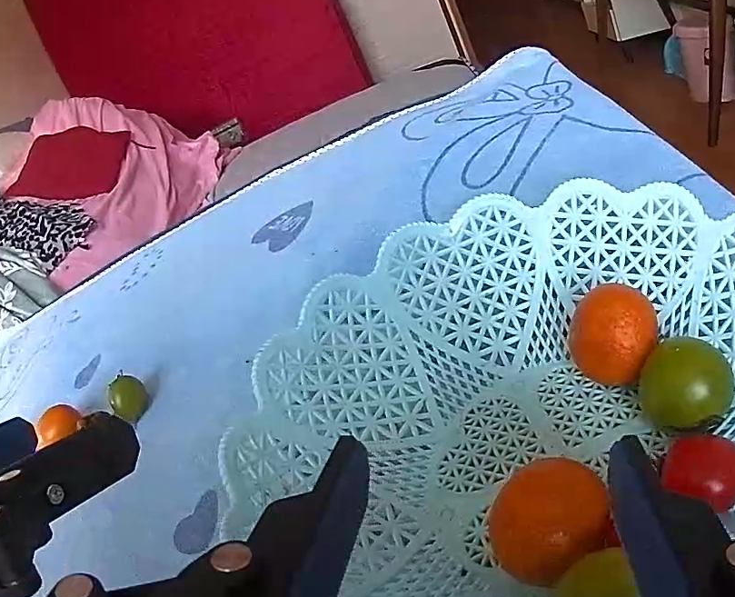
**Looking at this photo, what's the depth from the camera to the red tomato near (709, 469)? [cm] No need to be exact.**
The camera is 14cm from the red tomato near (709, 469).

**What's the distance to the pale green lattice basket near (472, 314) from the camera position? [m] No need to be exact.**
I'd estimate 0.25m.

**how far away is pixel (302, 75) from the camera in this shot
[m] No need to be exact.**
I'd say 3.03m.

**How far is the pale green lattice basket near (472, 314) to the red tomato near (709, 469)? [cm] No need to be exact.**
Looks like 13cm.

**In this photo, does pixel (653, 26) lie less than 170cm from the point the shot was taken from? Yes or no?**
No

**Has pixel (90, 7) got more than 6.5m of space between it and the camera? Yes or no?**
No

